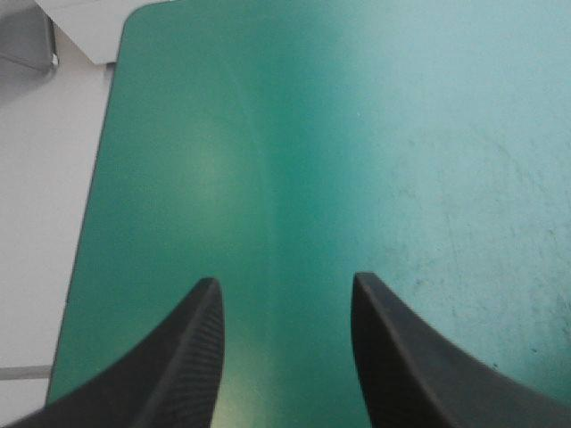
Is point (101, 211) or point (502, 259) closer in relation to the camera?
point (502, 259)

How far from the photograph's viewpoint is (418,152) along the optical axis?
0.410 m

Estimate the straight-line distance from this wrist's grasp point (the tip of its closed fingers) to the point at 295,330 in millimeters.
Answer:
263

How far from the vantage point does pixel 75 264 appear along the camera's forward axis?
440 millimetres

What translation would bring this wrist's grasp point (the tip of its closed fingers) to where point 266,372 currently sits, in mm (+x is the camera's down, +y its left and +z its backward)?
(115, 14, -240)

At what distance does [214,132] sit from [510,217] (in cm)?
29.2

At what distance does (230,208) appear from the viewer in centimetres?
42.8

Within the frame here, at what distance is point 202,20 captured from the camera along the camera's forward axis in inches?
21.28

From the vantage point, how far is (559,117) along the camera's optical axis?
0.394 meters

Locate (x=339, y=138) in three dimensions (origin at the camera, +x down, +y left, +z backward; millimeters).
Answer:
(-53, -57, -434)

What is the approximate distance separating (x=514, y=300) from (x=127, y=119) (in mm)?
422

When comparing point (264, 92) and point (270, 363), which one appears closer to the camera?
point (270, 363)

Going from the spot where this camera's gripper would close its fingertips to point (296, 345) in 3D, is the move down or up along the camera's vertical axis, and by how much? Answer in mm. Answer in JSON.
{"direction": "down", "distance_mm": 95}

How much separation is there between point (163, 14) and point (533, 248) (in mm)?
485

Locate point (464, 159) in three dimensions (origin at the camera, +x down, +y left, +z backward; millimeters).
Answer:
(-30, -163, -398)

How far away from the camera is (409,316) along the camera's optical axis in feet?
0.302

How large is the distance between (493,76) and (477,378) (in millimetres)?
418

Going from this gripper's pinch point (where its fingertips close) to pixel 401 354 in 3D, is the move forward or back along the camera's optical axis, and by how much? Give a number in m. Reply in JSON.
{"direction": "back", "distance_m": 0.041}

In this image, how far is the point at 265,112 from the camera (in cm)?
46.6

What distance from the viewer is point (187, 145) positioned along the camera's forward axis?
46.9 centimetres

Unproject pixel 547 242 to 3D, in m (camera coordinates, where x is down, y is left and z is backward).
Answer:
(0.040, -0.211, -0.355)

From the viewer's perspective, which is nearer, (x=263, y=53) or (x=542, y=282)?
(x=542, y=282)

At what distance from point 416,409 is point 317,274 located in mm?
318

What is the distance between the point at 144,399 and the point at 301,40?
475 mm

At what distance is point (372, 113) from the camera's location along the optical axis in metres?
0.437
